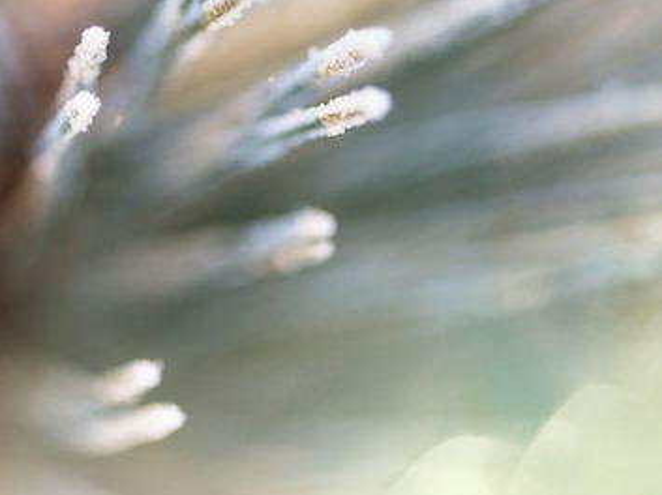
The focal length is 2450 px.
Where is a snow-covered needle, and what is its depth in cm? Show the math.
Location: (210, 259)
Edges: (77, 287), (334, 231)
Size in pixels = √((334 − 77)² + (287 − 231)²) = 263 px
Actual size ≈ 1.5 cm
Distance from the camera = focal length × actual size / size in pixels = 2450 × 1.5 / 263 = 14.0 cm
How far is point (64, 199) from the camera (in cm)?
14.0
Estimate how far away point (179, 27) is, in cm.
13.0
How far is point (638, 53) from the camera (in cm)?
14.2
